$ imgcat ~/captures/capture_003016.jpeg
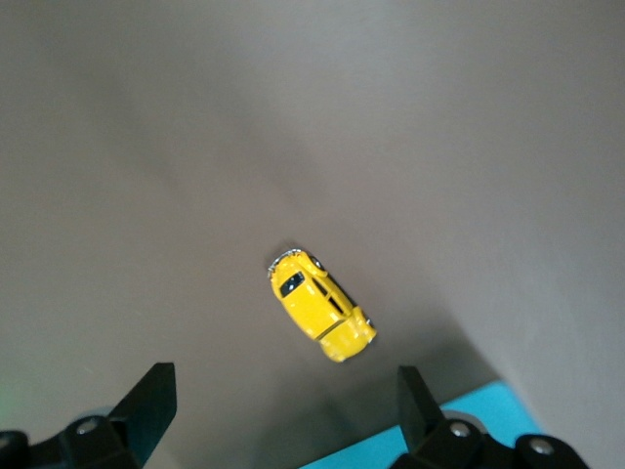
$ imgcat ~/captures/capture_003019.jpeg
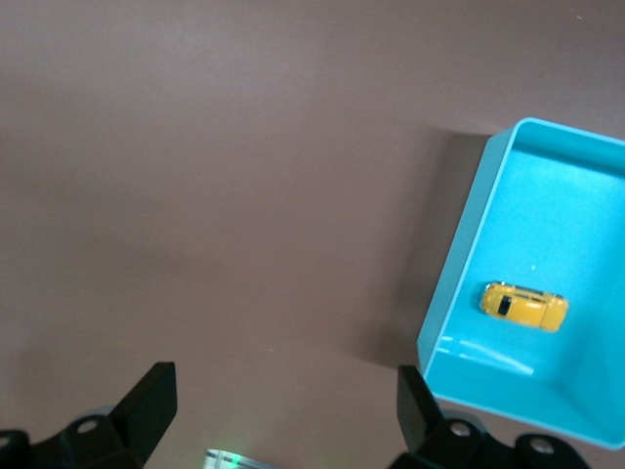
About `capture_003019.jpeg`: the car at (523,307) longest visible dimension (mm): 105
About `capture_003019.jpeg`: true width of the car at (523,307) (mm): 45
